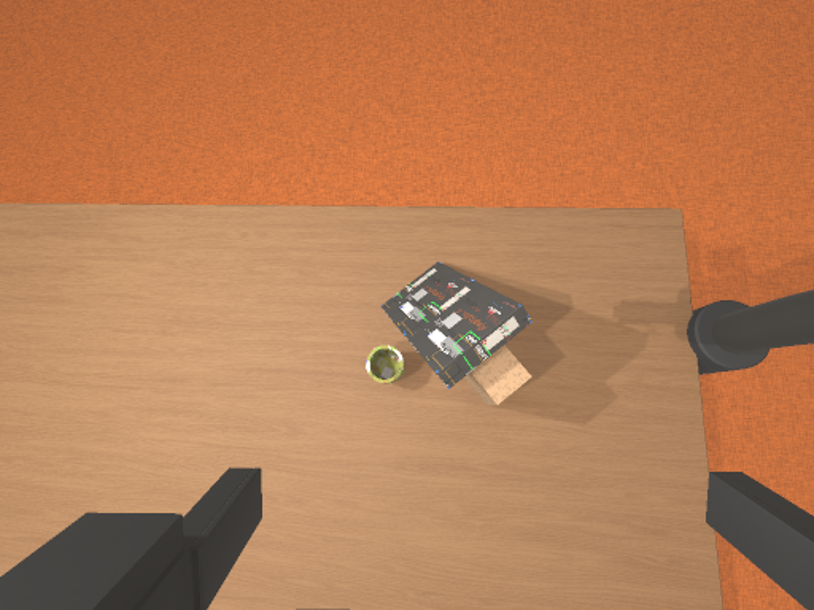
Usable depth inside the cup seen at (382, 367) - 4.9cm
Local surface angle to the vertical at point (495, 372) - 90°
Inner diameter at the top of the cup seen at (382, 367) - 4.0cm
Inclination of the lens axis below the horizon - 75°
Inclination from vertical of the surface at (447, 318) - 40°
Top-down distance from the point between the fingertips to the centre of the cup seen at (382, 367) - 11.6cm
